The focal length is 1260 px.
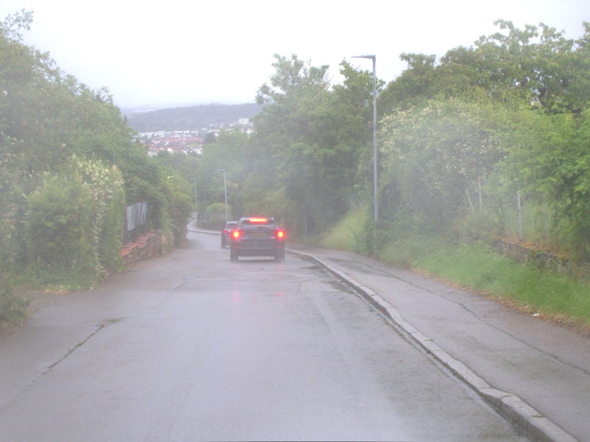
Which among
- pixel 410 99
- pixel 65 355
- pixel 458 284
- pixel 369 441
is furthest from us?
pixel 410 99

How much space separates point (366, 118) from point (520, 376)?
4489 centimetres

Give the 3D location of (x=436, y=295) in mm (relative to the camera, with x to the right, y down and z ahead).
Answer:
(2334, 1228, 20811)

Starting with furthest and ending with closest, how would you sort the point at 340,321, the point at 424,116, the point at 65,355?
1. the point at 424,116
2. the point at 340,321
3. the point at 65,355

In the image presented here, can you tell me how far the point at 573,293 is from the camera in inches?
645

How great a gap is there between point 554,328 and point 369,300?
650 centimetres

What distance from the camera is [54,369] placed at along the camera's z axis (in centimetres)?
1223

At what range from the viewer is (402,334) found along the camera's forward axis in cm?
1560

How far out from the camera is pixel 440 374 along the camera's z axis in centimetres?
1205

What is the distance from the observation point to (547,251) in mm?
20389

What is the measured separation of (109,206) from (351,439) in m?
17.8

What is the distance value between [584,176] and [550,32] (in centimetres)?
2221

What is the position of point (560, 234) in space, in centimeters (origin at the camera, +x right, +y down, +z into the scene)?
(422, 21, 2007)

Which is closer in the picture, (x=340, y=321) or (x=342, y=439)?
(x=342, y=439)

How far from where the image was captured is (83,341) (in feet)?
48.6

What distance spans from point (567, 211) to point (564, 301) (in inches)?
81.4

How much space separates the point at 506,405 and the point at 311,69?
57521 millimetres

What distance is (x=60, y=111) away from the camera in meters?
15.1

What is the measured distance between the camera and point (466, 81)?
3634cm

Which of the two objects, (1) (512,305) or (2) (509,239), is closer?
(1) (512,305)

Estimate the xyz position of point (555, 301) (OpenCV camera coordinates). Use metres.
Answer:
(3.41, 1.04, 16.52)

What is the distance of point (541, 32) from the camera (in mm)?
38435

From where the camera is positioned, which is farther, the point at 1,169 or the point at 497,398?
the point at 1,169
